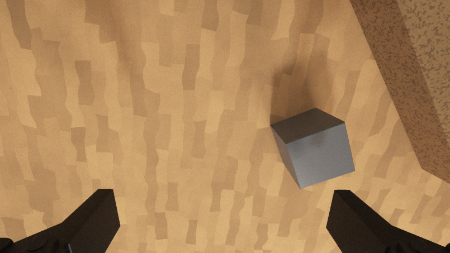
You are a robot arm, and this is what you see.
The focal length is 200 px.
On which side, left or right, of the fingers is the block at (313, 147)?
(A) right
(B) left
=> (A)
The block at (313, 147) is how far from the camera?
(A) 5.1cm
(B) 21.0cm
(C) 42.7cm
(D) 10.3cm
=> (D)
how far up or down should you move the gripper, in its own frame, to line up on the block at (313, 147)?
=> 1.9cm up.
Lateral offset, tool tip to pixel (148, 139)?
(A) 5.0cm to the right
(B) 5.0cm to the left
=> (B)
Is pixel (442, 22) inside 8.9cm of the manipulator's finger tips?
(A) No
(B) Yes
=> (A)
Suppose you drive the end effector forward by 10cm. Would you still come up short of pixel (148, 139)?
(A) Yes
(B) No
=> (B)
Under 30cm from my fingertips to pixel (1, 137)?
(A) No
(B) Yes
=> (B)
